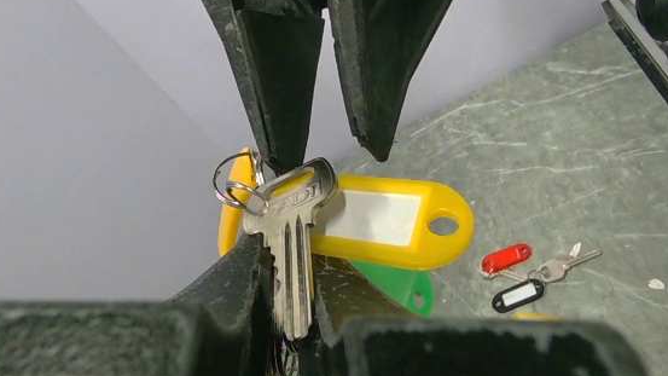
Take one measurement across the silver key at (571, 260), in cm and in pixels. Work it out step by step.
Real size ≈ 5.0 cm
Edge pixels: (539, 277), (593, 250)
Size in the image = √((593 - 539)² + (277 - 250)²) = 60 px
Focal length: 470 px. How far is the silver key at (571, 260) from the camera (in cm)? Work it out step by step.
Distance from the camera = focal length · real size / size in the image = 470 · 5.0 / 60 = 39.2 cm
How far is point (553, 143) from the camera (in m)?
0.54
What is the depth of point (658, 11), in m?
0.39
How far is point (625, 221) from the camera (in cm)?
40.8
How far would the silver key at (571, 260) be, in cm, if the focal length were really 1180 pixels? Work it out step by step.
Distance from the camera = focal length · real size / size in the image = 1180 · 5.0 / 60 = 98.3 cm
